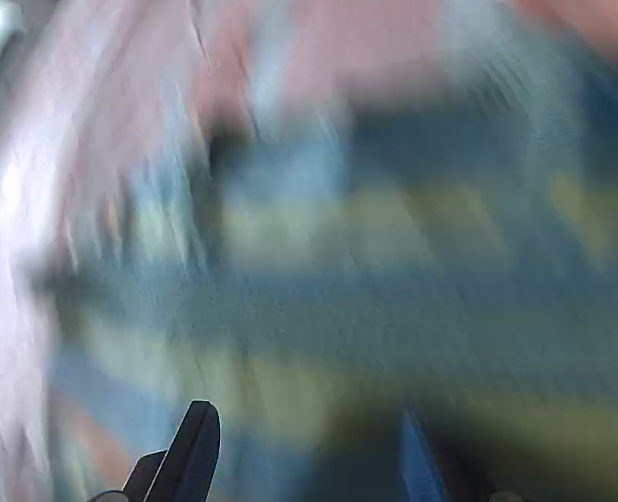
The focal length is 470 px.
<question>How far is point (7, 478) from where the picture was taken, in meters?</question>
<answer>0.388 meters.</answer>
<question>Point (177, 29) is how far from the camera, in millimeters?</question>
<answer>339 millimeters.</answer>
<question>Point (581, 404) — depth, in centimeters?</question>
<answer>9.3 centimeters.</answer>
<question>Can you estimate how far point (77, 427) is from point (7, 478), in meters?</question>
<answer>0.245 meters.</answer>
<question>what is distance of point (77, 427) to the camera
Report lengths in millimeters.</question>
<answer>273 millimeters.</answer>
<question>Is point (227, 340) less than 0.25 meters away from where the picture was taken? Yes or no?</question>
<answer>Yes.</answer>
